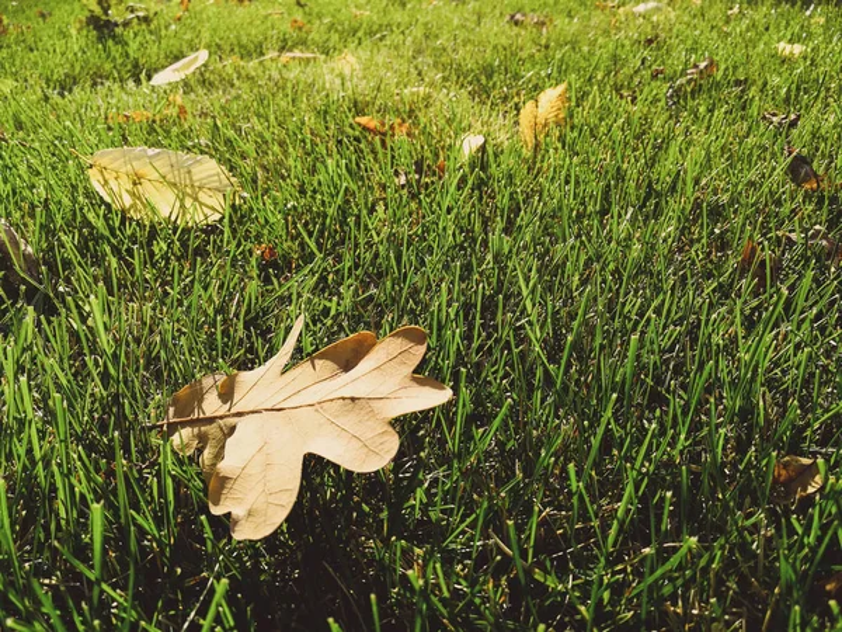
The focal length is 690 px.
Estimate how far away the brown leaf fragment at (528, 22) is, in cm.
88.3
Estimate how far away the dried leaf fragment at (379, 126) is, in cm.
47.7
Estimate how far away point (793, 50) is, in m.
0.644
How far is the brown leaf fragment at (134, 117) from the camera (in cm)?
51.3
